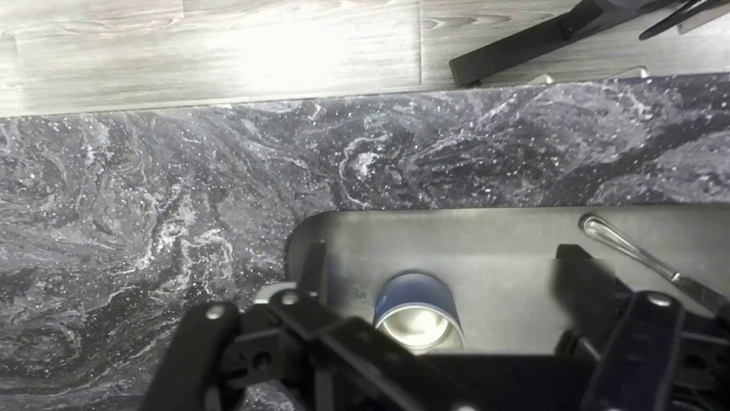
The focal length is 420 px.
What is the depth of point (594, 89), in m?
0.294
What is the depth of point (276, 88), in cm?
108.1
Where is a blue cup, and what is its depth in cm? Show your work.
Position in the image: (416, 285)
Edges: (373, 318), (455, 308)
Apparent size = sqrt((455 - 373)**2 + (318 - 308)**2) = 83 px
Physical size ~ 8.4 cm
Depth = focal length * physical size / apparent size = 420 * 8.4 / 83 = 42.5 cm
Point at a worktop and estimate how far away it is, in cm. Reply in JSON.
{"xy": [444, 152], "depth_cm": 31.1}
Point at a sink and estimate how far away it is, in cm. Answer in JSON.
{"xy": [497, 236], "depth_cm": 45.0}
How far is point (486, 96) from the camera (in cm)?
30.1
